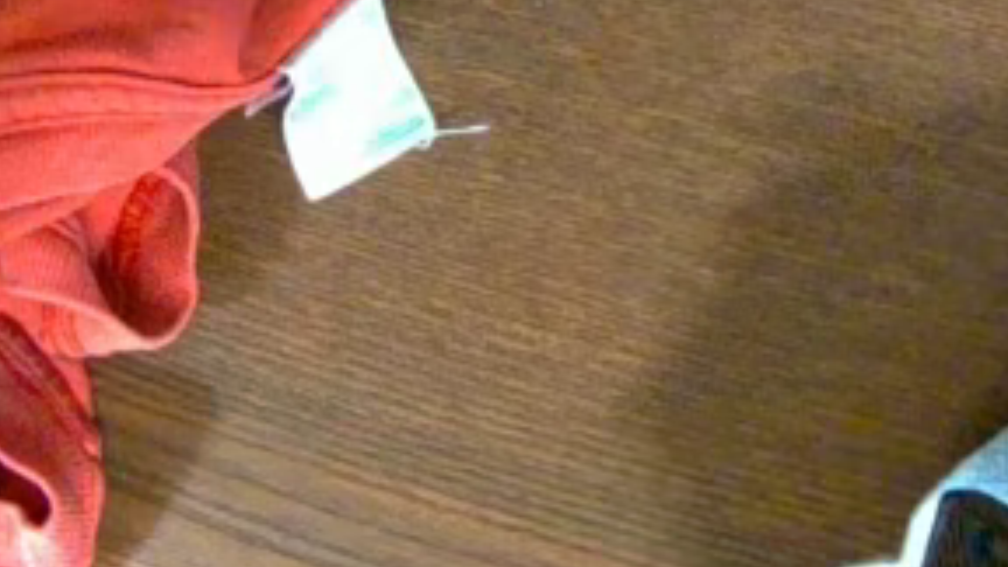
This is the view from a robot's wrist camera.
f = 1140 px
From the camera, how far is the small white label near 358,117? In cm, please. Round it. Along the camera's viewing axis, the small white label near 358,117 is 25 cm out.
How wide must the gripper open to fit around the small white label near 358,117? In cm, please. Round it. The span of the small white label near 358,117 from edge to edge is 3 cm.
